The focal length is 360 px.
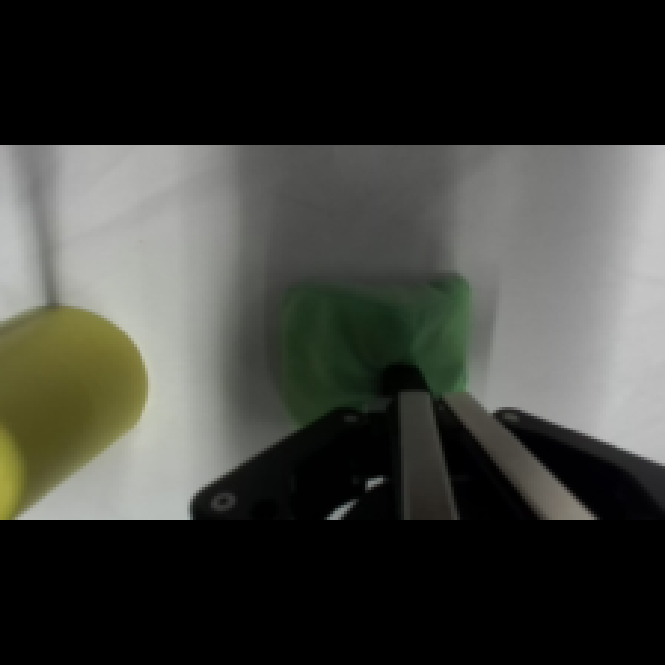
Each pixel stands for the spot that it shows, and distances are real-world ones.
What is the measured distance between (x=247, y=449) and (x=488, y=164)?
197 mm

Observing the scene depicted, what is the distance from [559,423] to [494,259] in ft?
0.37

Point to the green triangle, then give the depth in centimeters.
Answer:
(357, 348), 15.3 centimeters

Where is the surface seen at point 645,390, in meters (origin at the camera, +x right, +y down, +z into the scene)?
(0.193, 0.033, 0.222)

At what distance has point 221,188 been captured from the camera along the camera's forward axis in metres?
0.17

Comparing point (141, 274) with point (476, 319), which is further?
point (476, 319)

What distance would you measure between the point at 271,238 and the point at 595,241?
0.17 metres

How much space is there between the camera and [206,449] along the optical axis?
19.9cm

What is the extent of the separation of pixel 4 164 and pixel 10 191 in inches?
0.44

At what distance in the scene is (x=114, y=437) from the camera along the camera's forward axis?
172 mm

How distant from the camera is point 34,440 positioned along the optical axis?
12.0 centimetres

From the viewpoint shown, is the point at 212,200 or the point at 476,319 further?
the point at 476,319

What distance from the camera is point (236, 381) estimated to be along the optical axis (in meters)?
0.19

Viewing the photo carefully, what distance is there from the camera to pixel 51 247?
168 mm

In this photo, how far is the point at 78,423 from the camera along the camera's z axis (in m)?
0.14

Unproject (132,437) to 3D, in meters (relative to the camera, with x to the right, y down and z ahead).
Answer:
(-0.108, 0.054, 0.193)

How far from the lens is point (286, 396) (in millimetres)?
174

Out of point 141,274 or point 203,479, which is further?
point 203,479
